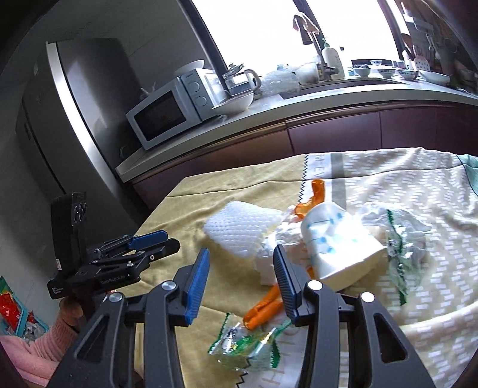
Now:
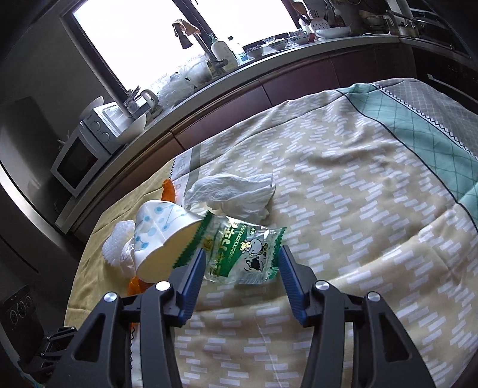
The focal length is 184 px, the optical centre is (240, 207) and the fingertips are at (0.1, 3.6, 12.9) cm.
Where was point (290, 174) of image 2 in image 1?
[433, 224]
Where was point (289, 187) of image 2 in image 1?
[434, 235]
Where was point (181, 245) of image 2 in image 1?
[372, 264]
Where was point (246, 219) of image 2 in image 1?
[414, 253]
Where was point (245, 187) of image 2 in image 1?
[417, 226]
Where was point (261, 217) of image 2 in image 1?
[422, 255]
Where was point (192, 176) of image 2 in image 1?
[337, 185]
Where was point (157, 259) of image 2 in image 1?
[354, 272]
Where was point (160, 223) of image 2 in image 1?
[345, 233]
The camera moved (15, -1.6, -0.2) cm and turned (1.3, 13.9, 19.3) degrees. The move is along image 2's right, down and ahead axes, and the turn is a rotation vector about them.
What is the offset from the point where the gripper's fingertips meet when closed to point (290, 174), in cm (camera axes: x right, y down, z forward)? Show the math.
Match in image 1: (433, 224)
Lens distortion: too large to triangulate
Depth by eye ≈ 19.0 cm
Right of the camera ≈ 5.4 cm
Down from the camera ≈ -3.5 cm
Offset = (right, down, depth) - fingertips = (5.4, -3.5, 19.0) - (0.1, 3.6, 12.9) = (5.3, -7.1, 6.1) cm
Would the fingertips close on that exact spot? no
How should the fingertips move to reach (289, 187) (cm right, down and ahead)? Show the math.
Match in image 1: (434, 235)
Lens distortion: too large to triangulate
Depth by eye ≈ 17.9 cm
Right of the camera = (x - centre x) × depth / focal length = (289 - 240) × 17.9 / 184 = 4.8 cm
Down from the camera = (y - centre y) × depth / focal length = (187 - 207) × 17.9 / 184 = -1.9 cm
Offset = (right, down, depth) - fingertips = (4.8, -1.9, 17.9) - (0.1, 3.6, 12.9) = (4.7, -5.5, 5.0) cm
Would the fingertips close on that exact spot? no
